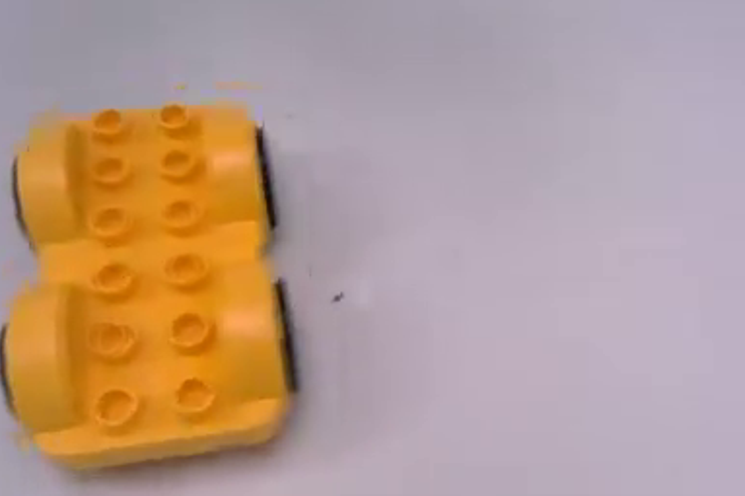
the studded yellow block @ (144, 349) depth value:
16.5cm.
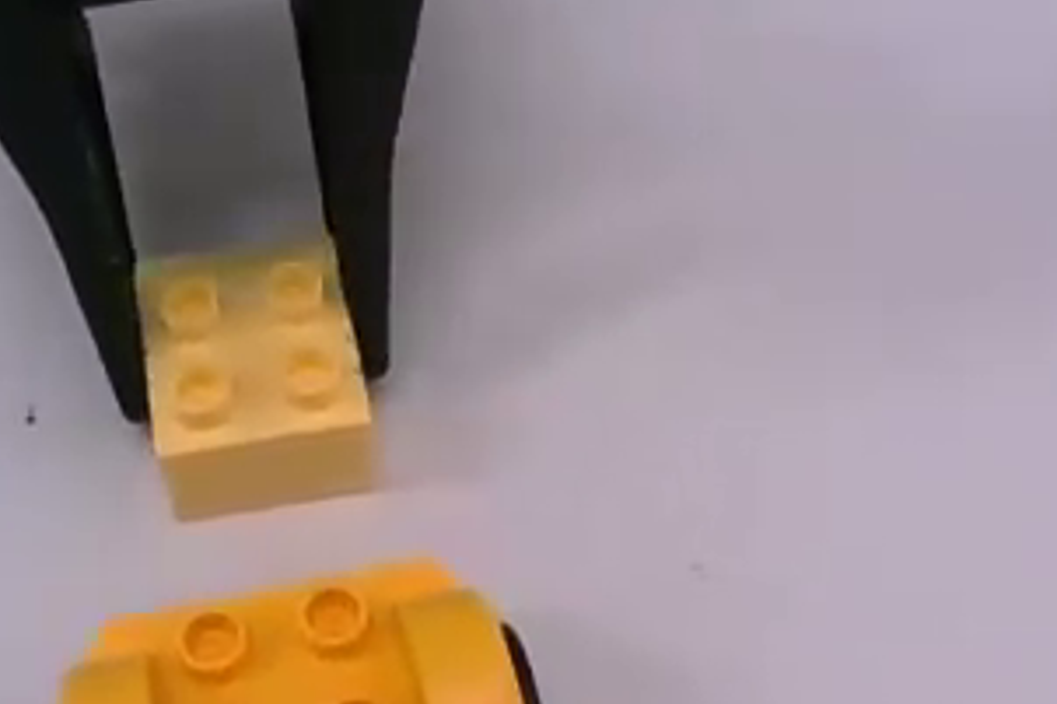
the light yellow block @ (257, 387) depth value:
20.2cm.
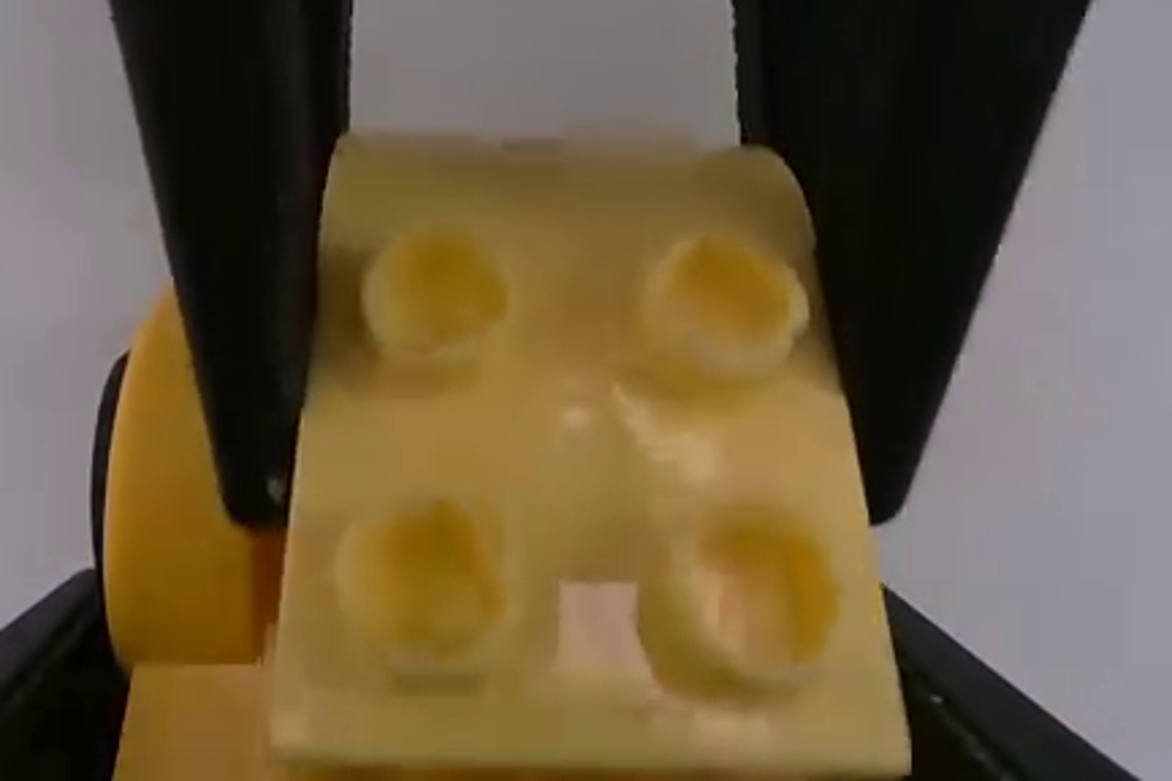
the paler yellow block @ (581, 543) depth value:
6.1cm.
